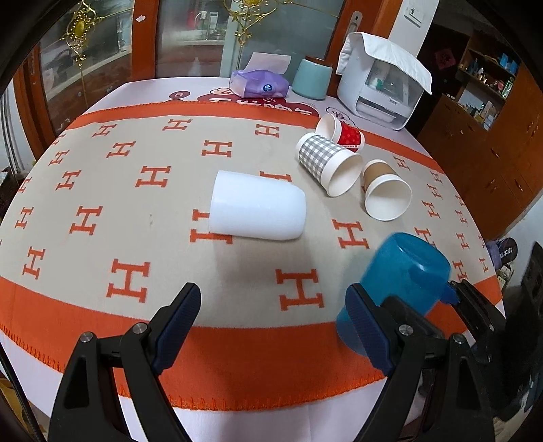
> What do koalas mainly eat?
Koalas mainly eat eucalyptus leaves.
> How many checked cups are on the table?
Just one
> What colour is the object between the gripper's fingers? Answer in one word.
Teal
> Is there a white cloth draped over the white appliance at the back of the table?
Yes, a white cloth is draped over the top of the appliance.
> Of the red cup near [341, 133] and the white appliance near [384, 80], which lies nearer to the camera? Format: JSON
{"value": "red cup"}
> Work out which of the white cup near [256, 207] and the grey checked cup near [328, 163] is closer to the camera. Format: JSON
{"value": "white cup"}
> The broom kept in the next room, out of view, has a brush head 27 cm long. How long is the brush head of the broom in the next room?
27 cm
